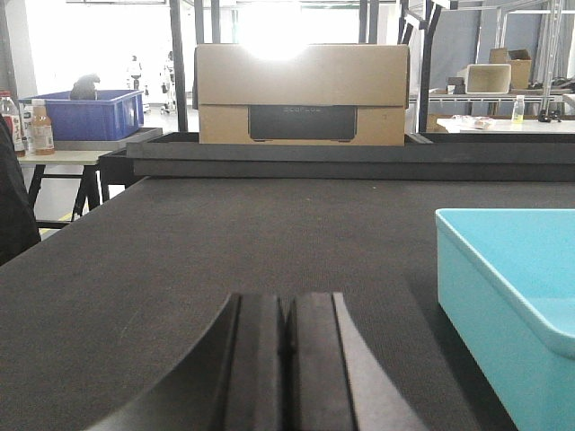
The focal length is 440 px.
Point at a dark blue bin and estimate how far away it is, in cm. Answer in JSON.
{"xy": [85, 115], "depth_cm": 151.7}
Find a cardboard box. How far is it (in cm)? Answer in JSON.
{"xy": [300, 94], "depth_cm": 97.6}
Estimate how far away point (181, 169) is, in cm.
100.8
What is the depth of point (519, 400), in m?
0.30
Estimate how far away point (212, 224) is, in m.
0.72
